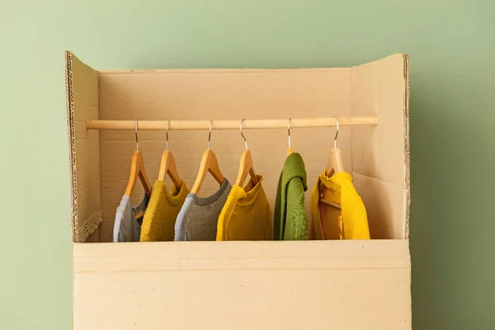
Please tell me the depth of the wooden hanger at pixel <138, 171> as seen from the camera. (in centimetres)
194.1

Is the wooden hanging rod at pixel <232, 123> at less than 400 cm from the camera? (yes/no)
yes

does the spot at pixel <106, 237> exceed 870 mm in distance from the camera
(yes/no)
yes

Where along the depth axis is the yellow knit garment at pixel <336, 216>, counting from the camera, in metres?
1.966

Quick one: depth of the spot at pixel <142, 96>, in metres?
2.136

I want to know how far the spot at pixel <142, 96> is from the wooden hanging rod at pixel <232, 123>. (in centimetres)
35.1

